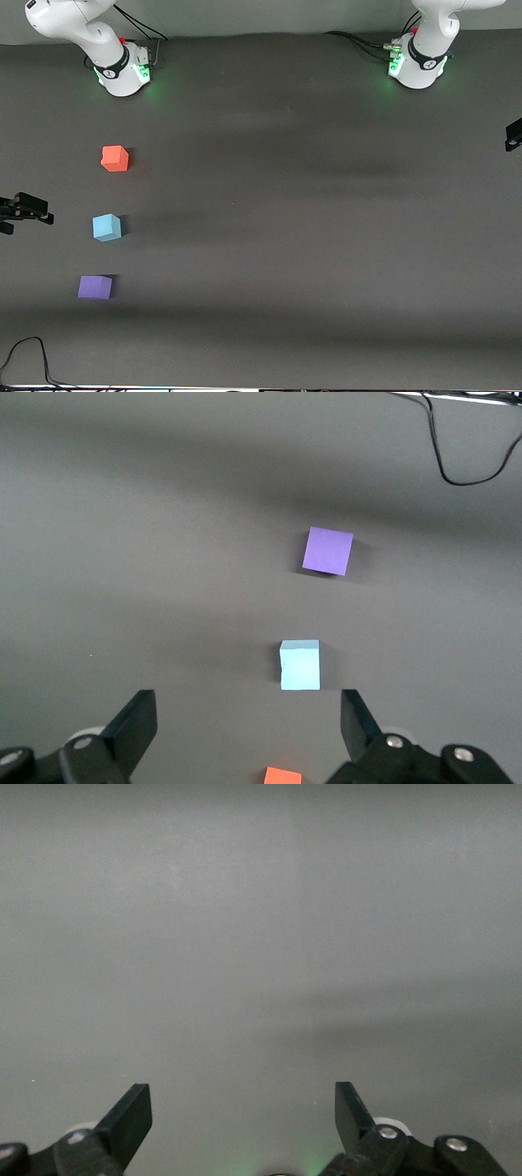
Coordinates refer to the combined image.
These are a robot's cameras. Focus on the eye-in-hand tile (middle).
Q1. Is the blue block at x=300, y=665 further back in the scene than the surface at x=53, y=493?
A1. no

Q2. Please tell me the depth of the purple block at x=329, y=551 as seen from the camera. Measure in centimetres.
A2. around 45.3 centimetres

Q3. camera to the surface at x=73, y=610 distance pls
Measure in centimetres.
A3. around 58.0 centimetres

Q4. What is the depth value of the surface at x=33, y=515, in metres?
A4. around 0.576 metres

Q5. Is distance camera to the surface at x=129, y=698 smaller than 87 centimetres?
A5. yes

